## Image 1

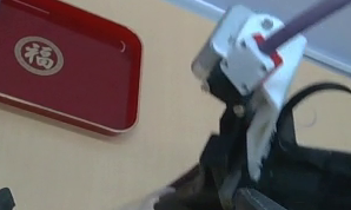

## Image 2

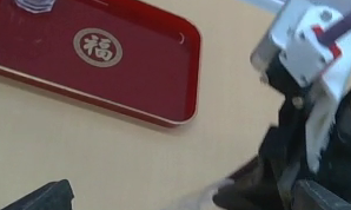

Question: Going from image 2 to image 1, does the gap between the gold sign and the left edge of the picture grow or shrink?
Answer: shrink

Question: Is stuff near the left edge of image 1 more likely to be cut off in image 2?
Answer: no

